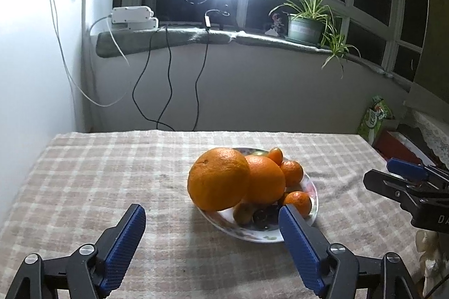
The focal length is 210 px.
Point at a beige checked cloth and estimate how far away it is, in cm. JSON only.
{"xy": [207, 293], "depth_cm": 18.0}
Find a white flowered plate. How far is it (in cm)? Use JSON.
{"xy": [223, 219], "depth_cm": 24.7}
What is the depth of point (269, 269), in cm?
20.6
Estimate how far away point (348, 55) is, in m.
0.66
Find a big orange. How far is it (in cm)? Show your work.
Pixel: (219, 175)
Opposite edges: (216, 210), (220, 147)
Apparent span = sqrt((220 - 216)**2 + (210 - 147)**2) = 63 px
Real span ~ 6.7 cm
Distance = focal length * real span / apparent span = 210 * 6.7 / 63 = 22.3 cm
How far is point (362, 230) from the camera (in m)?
0.25
